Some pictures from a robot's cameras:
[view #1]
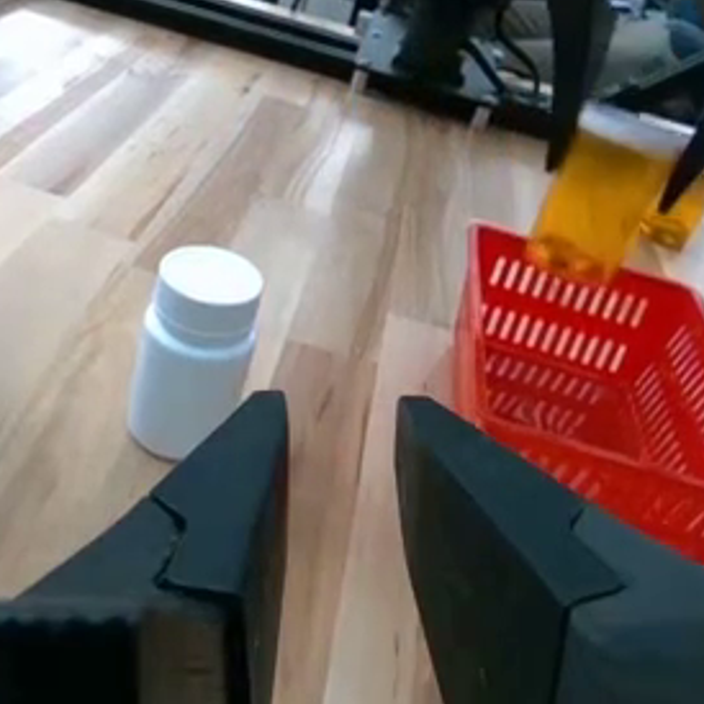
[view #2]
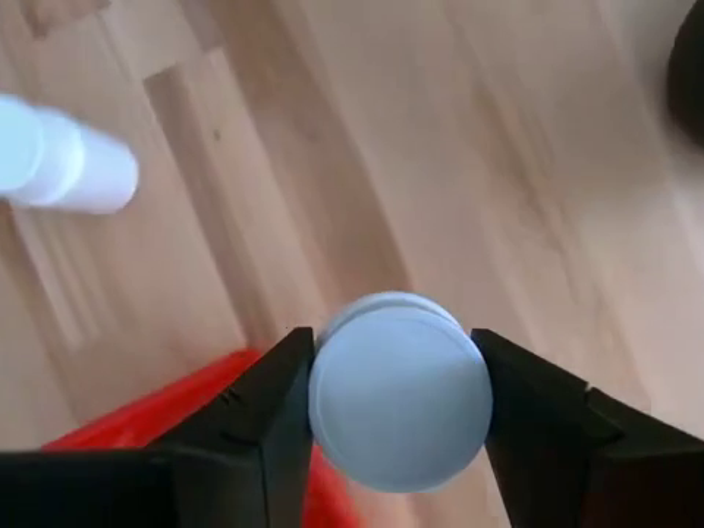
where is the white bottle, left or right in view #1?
Left.
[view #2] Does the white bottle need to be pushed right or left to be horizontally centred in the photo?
Right.
